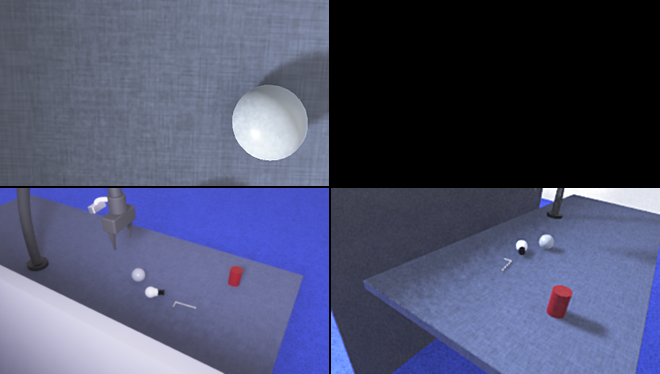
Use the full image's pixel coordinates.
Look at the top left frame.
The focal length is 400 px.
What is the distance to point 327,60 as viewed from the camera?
1.007ft

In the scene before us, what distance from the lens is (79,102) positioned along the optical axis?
13.23 inches

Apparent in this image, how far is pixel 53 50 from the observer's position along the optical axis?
0.32 m

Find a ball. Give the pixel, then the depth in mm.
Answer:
[269, 123], 270 mm

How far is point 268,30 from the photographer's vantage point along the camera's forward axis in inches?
11.96

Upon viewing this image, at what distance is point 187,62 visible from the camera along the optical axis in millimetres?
318

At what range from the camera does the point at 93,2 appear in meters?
0.31

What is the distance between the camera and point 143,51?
318 mm
